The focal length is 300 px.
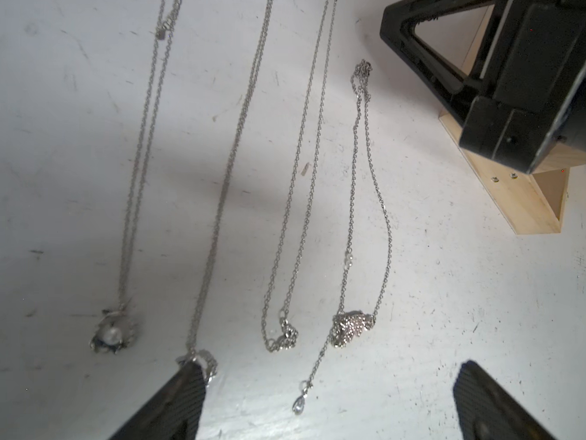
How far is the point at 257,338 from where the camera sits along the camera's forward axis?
145 mm

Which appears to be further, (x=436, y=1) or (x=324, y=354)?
(x=324, y=354)

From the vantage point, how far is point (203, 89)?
14.2 cm

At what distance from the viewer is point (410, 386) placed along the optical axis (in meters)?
0.188

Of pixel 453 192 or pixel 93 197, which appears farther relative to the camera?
pixel 453 192

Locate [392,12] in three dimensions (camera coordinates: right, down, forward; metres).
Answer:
(0.054, -0.104, 0.150)

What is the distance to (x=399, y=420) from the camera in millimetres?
181

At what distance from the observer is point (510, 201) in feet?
0.821

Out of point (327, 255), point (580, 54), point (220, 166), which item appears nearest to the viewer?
point (580, 54)

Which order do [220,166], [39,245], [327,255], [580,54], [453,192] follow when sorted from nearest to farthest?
1. [580,54]
2. [39,245]
3. [220,166]
4. [327,255]
5. [453,192]

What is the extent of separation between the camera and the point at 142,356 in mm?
123

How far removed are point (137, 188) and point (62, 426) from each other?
0.079 meters

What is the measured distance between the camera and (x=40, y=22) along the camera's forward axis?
0.384 ft

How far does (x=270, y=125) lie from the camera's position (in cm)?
15.7

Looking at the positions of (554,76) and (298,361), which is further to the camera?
(298,361)

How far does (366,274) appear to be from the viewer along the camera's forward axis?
17.9 cm

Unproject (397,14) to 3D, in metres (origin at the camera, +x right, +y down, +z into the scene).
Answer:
(0.056, -0.102, 0.148)

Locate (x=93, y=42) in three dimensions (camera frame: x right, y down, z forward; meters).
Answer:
(-0.077, -0.065, 0.124)

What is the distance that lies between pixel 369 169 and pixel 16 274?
0.166 m

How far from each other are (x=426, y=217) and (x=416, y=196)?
0.68 inches

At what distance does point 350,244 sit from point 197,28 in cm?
13.0

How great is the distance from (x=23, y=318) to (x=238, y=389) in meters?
0.081

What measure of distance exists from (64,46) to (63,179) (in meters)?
0.047
